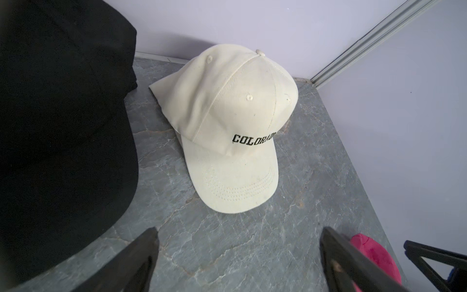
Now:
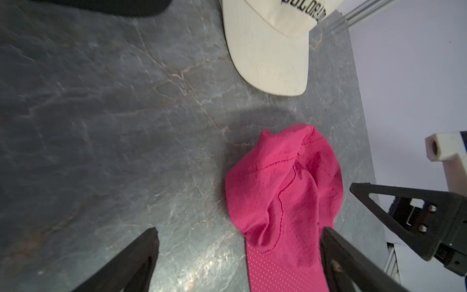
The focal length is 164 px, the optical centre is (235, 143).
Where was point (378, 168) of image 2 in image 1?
[383, 219]
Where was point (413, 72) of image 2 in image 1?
[386, 122]
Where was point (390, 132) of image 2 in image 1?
[384, 180]
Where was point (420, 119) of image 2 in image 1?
[408, 166]
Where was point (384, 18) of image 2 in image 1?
[346, 78]
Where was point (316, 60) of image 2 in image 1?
[287, 142]
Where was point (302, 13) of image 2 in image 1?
[252, 145]
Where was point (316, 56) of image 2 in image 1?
[287, 139]
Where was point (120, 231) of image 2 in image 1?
out of view
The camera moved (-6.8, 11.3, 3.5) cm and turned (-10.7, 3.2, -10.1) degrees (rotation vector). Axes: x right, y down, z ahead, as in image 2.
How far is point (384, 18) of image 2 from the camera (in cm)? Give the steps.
In image 1: (346, 78)
Lens distortion: small, but non-square pixels can throw off triangulation
Estimated depth ≈ 48.5 cm
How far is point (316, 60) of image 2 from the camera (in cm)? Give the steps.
In image 1: (287, 142)
Lens distortion: small, but non-square pixels can throw off triangulation
Estimated depth ≈ 35.2 cm
